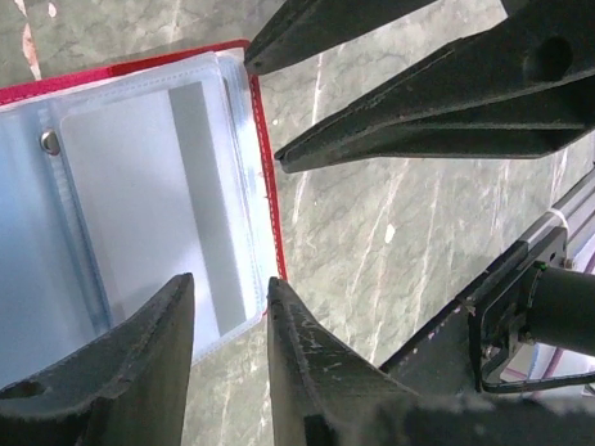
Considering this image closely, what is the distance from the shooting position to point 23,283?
0.461 feet

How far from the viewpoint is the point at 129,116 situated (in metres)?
0.161

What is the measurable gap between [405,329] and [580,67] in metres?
0.243

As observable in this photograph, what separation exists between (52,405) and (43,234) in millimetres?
90

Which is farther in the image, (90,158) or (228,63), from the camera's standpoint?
(228,63)

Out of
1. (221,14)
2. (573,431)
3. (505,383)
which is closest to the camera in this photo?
(573,431)

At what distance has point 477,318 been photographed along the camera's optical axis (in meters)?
0.395

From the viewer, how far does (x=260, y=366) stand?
9.10 inches

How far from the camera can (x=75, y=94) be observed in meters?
0.149

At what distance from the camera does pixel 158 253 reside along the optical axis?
0.567 feet

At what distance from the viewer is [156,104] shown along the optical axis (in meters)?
0.168

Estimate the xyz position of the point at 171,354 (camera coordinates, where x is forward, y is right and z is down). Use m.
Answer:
(0.107, -0.025, 0.026)

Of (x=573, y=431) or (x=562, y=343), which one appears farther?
(x=562, y=343)

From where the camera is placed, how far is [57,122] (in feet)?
0.474

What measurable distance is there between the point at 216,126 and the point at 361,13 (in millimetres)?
61

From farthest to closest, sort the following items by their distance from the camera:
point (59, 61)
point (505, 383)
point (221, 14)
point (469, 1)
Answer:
1. point (505, 383)
2. point (469, 1)
3. point (221, 14)
4. point (59, 61)

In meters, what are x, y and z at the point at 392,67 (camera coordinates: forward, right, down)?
(0.280, 0.047, -0.077)

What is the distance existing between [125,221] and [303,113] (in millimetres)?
99

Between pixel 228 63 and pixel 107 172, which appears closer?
pixel 107 172

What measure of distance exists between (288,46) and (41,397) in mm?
122

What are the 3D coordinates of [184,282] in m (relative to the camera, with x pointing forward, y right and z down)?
(0.136, -0.028, 0.015)

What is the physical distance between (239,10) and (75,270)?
108mm

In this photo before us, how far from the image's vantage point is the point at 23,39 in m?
0.139
